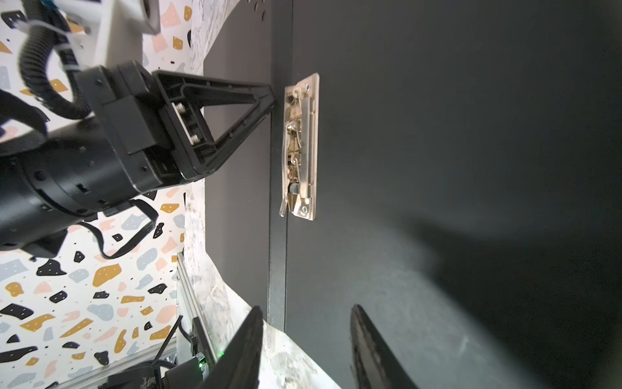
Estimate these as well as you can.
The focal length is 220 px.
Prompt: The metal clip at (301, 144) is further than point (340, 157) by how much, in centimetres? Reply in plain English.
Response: It's 2.7 cm deeper.

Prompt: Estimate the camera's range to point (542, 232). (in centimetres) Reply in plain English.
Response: Estimated at 7.2 cm.

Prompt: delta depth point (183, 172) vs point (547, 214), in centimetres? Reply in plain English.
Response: Point (183, 172) is 7.6 cm farther back.

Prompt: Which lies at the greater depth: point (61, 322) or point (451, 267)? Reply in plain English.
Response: That's point (61, 322).

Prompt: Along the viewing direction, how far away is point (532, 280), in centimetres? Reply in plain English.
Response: Roughly 7.5 cm.

